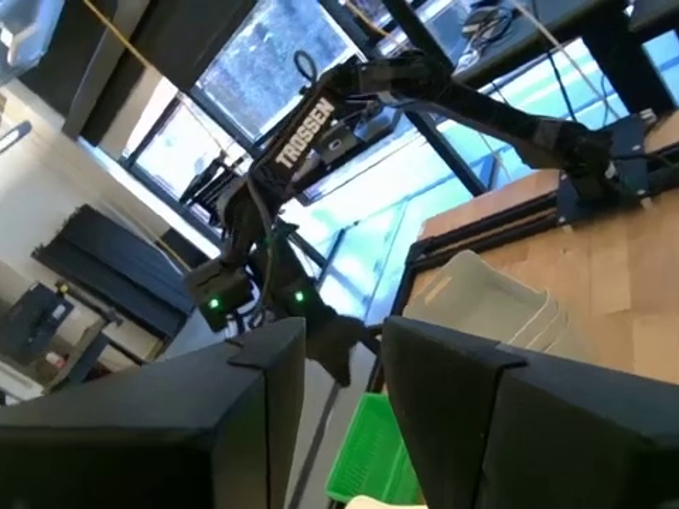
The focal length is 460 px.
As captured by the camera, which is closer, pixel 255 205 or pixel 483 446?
pixel 483 446

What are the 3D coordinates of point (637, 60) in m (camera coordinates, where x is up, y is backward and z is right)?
(0.416, -1.025, 0.634)

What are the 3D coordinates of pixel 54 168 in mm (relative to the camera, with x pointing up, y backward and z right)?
(666, -3375, -2214)

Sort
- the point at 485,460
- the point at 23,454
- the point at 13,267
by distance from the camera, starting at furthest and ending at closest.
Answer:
the point at 13,267 → the point at 485,460 → the point at 23,454

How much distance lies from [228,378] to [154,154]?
3495mm

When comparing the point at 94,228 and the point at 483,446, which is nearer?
the point at 483,446

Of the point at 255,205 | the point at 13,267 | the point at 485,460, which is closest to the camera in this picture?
the point at 485,460

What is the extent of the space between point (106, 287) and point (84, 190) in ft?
2.651

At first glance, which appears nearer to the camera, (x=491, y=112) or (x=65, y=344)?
(x=491, y=112)

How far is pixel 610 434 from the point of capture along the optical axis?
0.142ft

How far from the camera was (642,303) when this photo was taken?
2.027 feet

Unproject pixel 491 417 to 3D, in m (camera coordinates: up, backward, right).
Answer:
(-0.022, -0.063, 0.020)

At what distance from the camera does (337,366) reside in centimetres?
52.3

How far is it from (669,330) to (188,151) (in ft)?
10.328

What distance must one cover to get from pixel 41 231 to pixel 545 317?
3661mm

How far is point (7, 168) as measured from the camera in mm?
3210

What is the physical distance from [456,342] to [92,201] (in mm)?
3931

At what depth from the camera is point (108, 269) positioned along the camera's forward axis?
3.364 metres

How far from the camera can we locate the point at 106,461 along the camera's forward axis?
34mm

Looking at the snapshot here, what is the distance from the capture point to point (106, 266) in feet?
11.025

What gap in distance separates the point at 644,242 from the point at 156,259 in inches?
135.28

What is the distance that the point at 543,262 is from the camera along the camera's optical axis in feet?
2.625

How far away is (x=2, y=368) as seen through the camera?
303.1 centimetres
